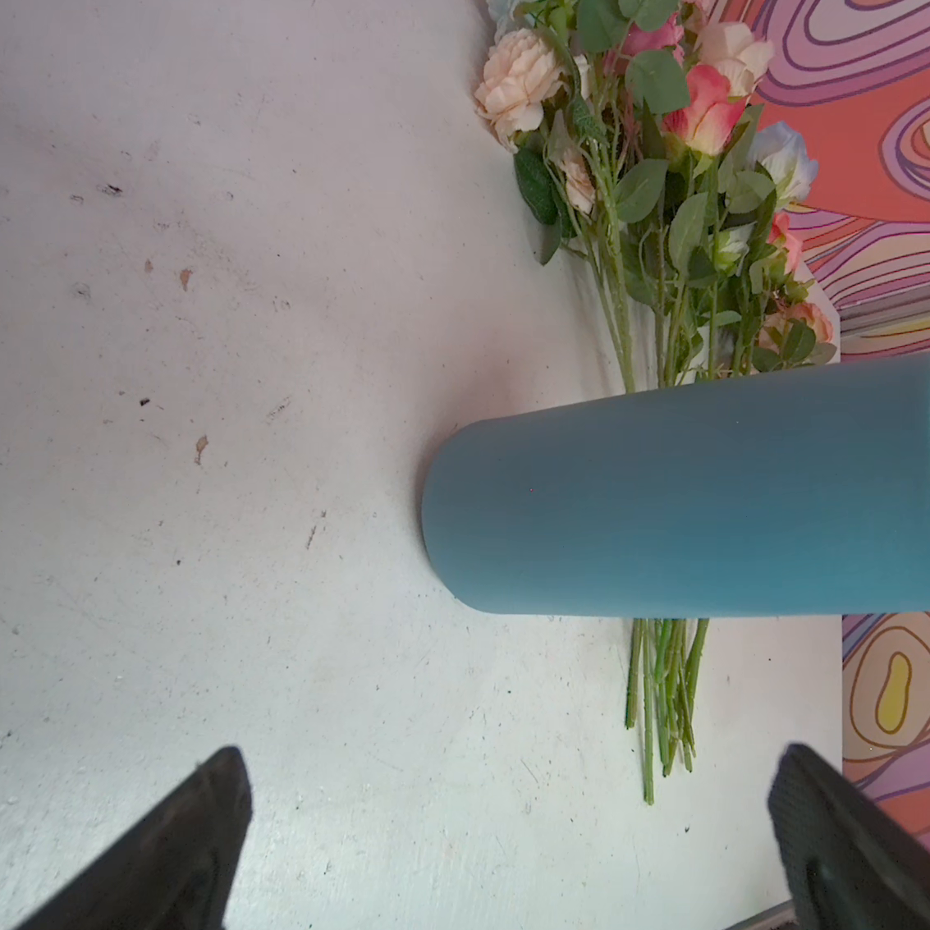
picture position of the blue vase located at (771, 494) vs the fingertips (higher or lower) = Higher.
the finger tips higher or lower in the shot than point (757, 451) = Lower.
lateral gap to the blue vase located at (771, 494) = Right by 8 cm.
